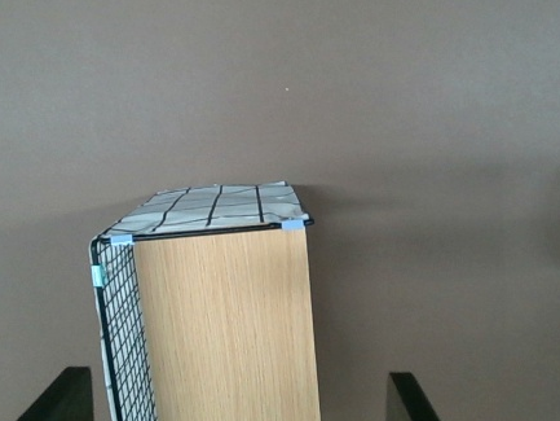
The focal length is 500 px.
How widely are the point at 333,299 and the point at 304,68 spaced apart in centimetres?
26.9

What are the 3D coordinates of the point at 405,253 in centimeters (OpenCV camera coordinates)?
(14.7, 5.0, 59.2)

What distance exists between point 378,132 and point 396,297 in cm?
19.5

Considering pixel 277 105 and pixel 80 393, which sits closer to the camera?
pixel 80 393

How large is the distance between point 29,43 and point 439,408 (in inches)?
25.69

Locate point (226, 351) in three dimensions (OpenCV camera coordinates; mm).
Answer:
(-43, 114, 405)

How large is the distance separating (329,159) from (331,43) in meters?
0.13

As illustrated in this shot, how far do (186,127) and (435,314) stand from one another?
1.198 ft

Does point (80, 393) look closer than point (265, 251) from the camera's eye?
Yes

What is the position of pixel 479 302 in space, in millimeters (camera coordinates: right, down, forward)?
(239, 110, 604)

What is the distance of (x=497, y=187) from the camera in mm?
586

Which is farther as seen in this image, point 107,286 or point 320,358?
point 320,358

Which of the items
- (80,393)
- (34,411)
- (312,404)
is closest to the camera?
(34,411)

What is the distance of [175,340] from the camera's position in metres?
0.40

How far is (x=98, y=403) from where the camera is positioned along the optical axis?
62.0cm

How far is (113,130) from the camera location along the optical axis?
55.4 centimetres

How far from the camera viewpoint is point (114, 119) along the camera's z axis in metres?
0.55

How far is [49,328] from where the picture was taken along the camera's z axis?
580 millimetres

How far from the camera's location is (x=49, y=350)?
0.58 metres

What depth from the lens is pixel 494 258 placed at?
0.60 m

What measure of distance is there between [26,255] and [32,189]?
77mm

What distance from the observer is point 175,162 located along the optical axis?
0.56 metres

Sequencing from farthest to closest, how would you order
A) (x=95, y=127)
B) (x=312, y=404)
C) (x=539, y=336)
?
(x=539, y=336)
(x=95, y=127)
(x=312, y=404)
